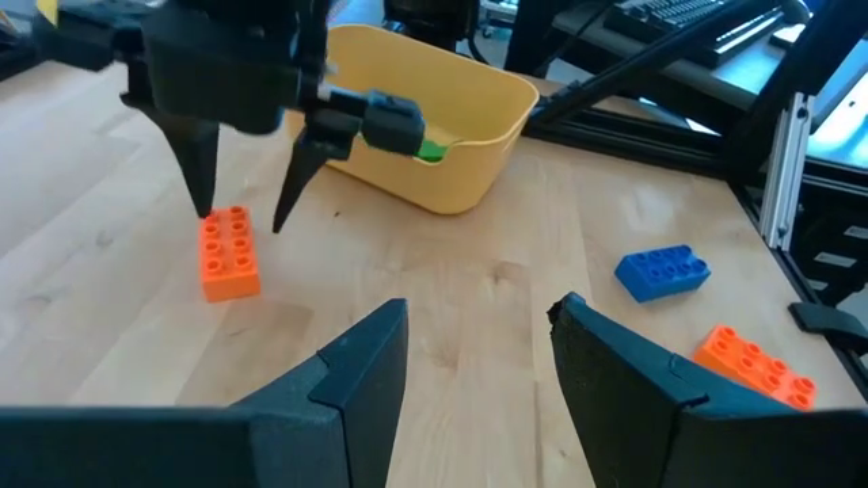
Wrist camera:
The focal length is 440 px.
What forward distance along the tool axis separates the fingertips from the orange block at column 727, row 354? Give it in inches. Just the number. 5.7
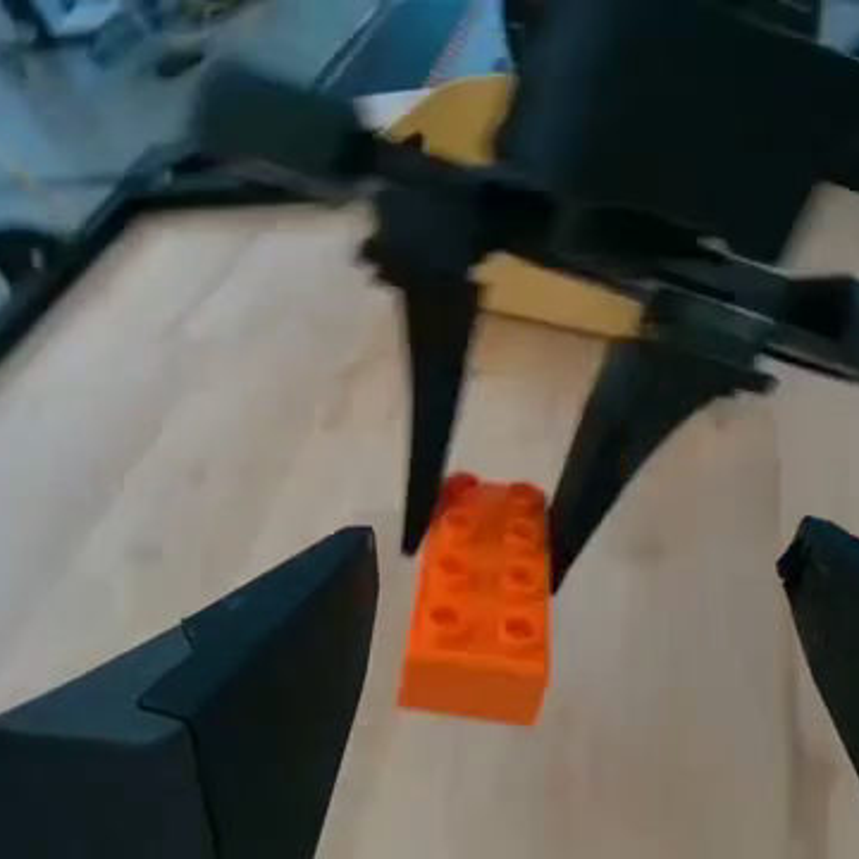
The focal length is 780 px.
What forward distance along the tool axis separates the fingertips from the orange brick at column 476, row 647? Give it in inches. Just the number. 2.0
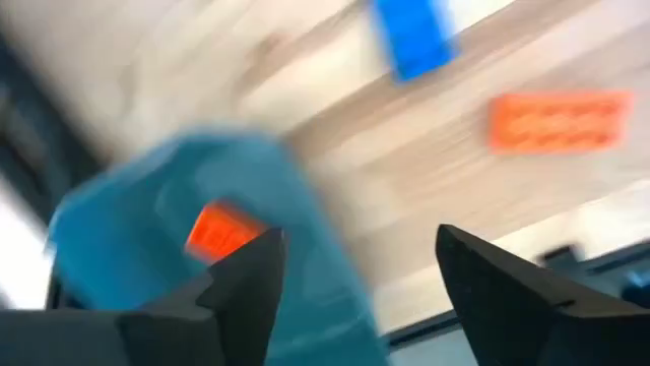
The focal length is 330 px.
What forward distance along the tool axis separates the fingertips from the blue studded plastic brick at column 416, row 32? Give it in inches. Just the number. 5.1
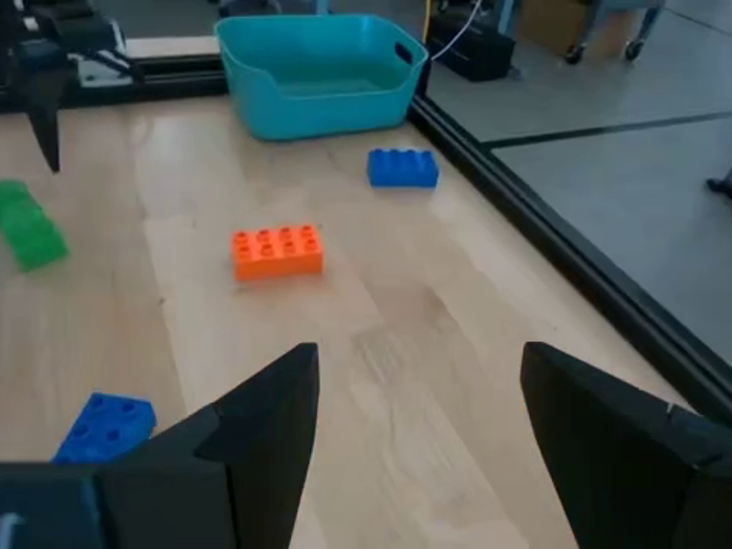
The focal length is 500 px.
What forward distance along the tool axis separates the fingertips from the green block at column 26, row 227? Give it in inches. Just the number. 8.5
